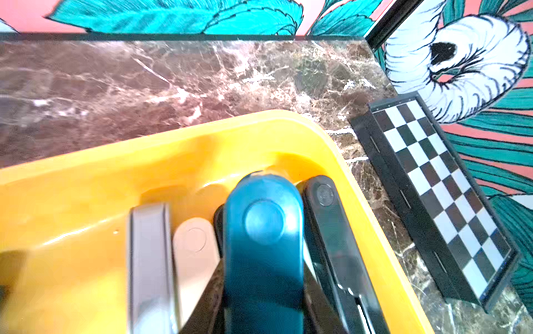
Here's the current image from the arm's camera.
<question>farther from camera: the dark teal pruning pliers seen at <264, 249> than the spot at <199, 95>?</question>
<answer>no</answer>
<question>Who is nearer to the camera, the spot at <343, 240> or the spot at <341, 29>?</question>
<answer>spot at <343, 240></answer>
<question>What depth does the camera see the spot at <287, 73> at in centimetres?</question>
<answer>27.9</answer>
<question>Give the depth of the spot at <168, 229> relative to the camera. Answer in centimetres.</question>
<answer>13.5</answer>
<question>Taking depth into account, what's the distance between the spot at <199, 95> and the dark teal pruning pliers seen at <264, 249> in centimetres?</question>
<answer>19.6</answer>
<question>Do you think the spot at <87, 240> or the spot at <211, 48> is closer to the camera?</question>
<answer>spot at <87, 240></answer>
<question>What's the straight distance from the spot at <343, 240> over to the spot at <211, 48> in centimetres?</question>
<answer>25.9</answer>
